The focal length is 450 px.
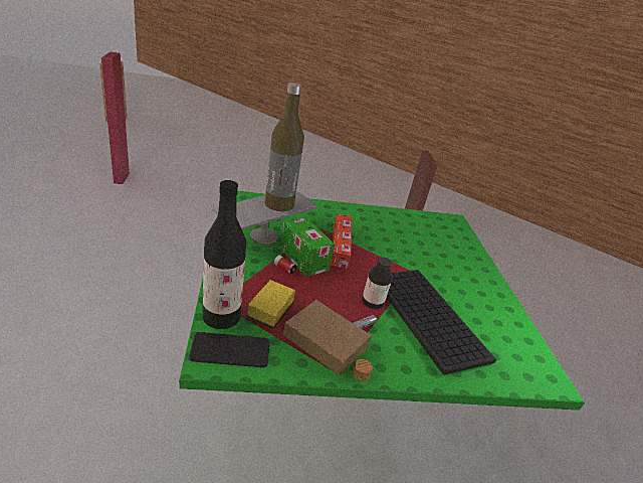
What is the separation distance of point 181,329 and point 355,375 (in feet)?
4.38

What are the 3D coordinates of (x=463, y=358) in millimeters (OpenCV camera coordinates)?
(283, 234, 909)

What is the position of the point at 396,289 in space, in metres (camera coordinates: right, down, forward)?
(0.175, 0.112, 1.065)

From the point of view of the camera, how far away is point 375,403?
1.83 metres

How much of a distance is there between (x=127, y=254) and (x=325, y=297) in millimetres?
1685

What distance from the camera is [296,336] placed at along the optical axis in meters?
0.88

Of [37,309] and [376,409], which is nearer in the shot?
[376,409]

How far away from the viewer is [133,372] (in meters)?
1.75

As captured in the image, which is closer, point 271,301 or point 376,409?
point 271,301

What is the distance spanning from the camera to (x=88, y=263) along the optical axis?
2240mm

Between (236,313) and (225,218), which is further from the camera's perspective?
(236,313)

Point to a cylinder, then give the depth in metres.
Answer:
[362,369], 0.834 metres

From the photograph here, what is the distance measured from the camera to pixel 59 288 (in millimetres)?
2062

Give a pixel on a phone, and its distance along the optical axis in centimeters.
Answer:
[230, 349], 84.0 centimeters

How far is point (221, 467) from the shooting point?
59.37 inches

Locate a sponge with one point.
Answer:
(270, 304)

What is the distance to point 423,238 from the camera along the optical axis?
4.306 ft

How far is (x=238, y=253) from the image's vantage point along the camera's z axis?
79.9 cm

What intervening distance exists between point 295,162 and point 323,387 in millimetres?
516

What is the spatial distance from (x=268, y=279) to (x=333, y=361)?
283 mm

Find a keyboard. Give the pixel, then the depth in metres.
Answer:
[436,324], 0.981 metres
